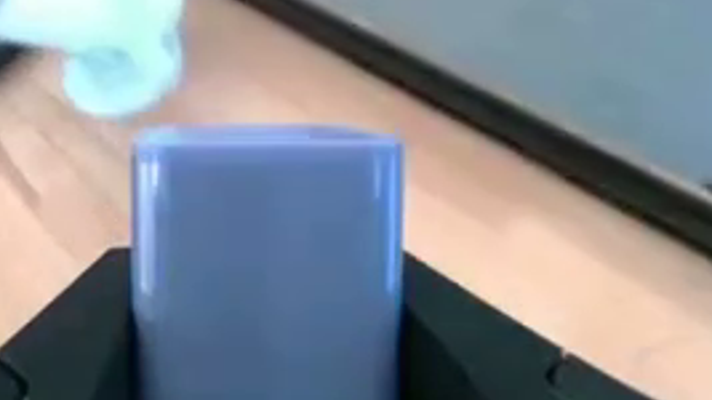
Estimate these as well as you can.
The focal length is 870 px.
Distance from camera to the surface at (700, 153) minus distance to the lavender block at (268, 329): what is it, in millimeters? 1468
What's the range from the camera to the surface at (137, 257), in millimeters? 83
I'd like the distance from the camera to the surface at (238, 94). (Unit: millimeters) 639
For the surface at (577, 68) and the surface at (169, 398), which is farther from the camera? surface at (577, 68)
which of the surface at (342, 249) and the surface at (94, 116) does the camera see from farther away surface at (94, 116)
